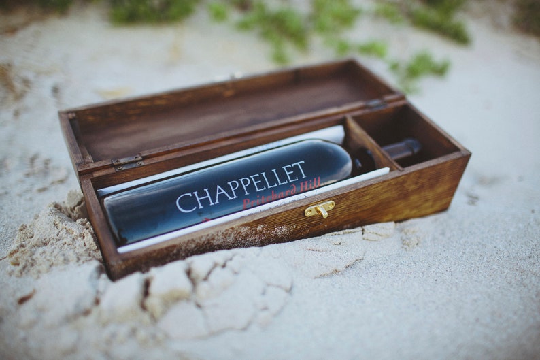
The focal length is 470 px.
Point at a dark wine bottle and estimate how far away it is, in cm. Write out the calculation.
Location: (230, 188)
Endpoints: (108, 218), (402, 150)
Apparent span = sqrt((402 - 108)**2 + (218 - 150)**2) = 302 px
Actual span ~ 25.7 cm
Distance = focal length * actual span / apparent span = 470 * 25.7 / 302 = 40.0 cm
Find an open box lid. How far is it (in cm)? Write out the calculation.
Location: (217, 111)
Endpoints: (67, 141), (399, 92)
Apparent span = sqrt((399 - 67)**2 + (141 - 92)**2) = 336 px
Actual span ~ 36.9 cm
Distance = focal length * actual span / apparent span = 470 * 36.9 / 336 = 51.6 cm
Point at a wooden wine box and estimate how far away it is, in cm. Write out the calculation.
Location: (260, 124)
Endpoints: (73, 162), (464, 148)
Apparent span = sqrt((464 - 73)**2 + (162 - 148)**2) = 391 px
Actual span ~ 39.4 cm
Distance = focal length * actual span / apparent span = 470 * 39.4 / 391 = 47.4 cm
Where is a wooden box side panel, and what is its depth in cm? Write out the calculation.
Location: (298, 226)
Endpoints: (111, 267), (459, 180)
Apparent span = sqrt((459 - 111)**2 + (267 - 180)**2) = 359 px
Actual span ~ 32.1 cm
Distance = focal length * actual span / apparent span = 470 * 32.1 / 359 = 42.0 cm
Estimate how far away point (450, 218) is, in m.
0.487
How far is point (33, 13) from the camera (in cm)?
73.1
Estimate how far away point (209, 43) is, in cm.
75.7
